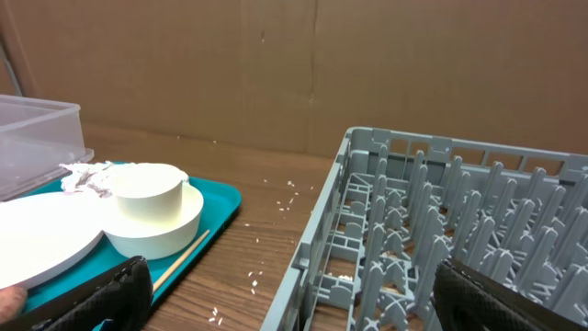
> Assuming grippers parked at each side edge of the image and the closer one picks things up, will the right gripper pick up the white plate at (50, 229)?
No.
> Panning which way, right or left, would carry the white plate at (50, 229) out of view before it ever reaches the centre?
Right.
